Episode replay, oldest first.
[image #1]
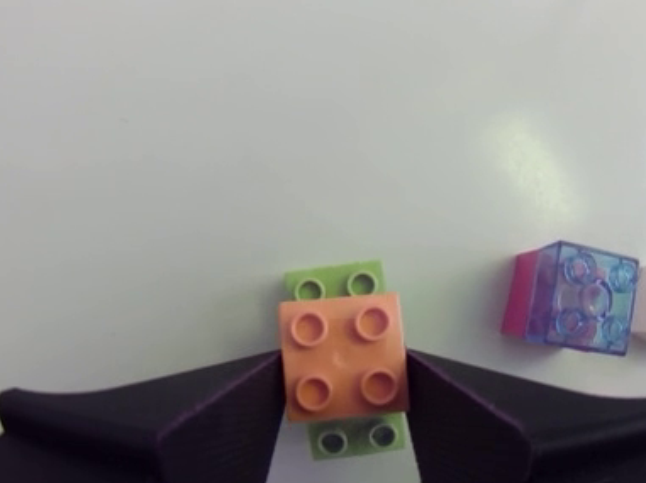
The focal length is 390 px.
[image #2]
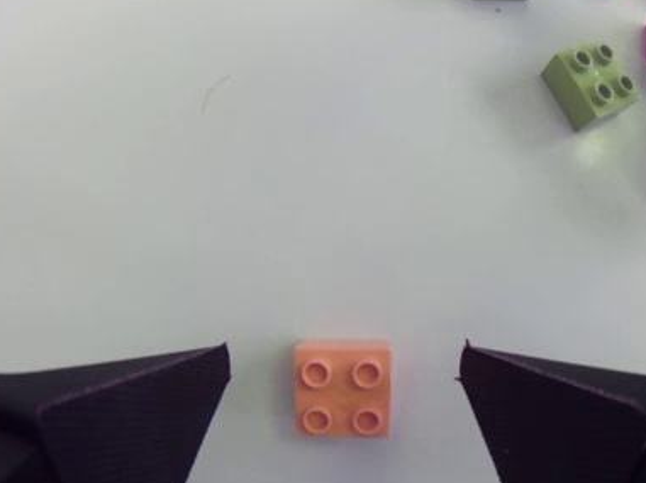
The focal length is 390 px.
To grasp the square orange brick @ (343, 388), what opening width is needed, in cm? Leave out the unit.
3.1

